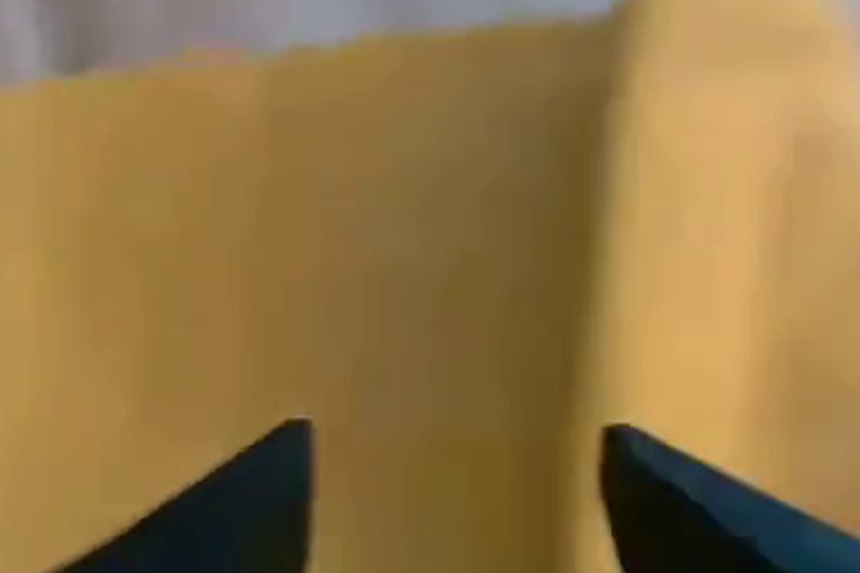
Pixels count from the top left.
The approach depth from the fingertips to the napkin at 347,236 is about one hundred four millimetres.
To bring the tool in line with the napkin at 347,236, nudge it left.
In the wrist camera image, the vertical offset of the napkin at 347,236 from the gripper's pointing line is eight millimetres up.
